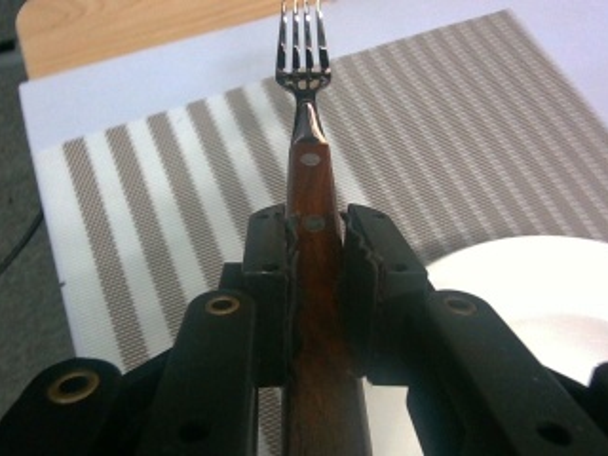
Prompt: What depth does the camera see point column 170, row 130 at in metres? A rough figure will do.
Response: about 0.22 meters

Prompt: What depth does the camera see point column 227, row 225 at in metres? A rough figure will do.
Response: about 0.20 meters

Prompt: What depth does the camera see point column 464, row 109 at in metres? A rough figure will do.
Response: about 0.24 meters

